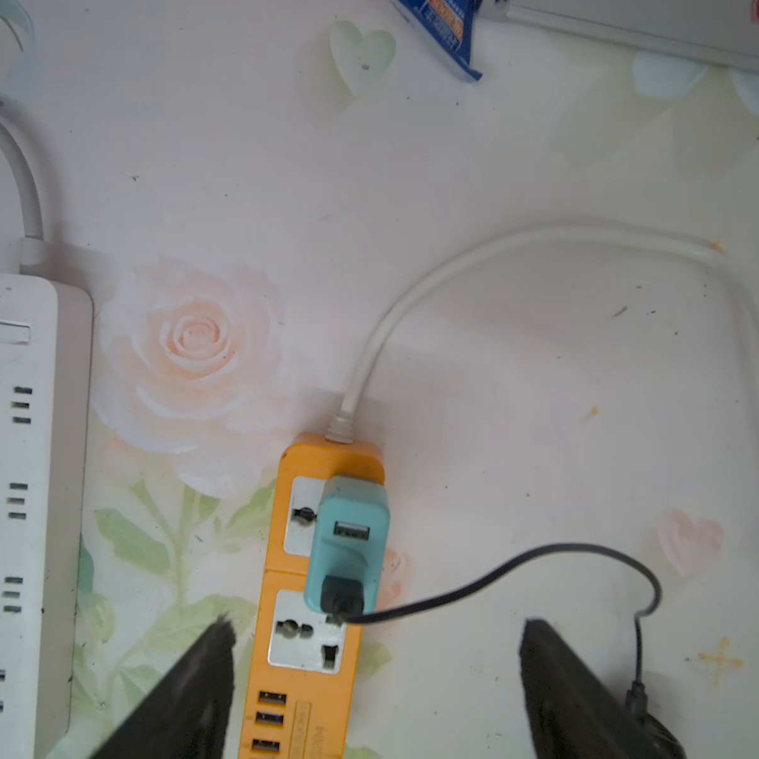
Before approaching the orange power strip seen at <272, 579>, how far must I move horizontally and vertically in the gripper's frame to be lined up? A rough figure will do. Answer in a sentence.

The sideways and vertical offset from the gripper's axis to the orange power strip seen at <272, 579> is 5 cm left and 7 cm down.

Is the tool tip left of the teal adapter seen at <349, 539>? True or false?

False.

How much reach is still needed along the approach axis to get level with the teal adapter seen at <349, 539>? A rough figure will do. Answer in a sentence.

Along the tool axis, the teal adapter seen at <349, 539> sits beyond the tool tip by 5 cm.

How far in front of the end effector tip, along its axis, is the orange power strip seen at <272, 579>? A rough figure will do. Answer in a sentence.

Along the tool axis, the orange power strip seen at <272, 579> sits beyond the tool tip by 8 cm.

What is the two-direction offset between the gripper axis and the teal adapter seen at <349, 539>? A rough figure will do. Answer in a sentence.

Aligning the claw with the teal adapter seen at <349, 539> in the tool frame takes 1 cm left and 2 cm down.

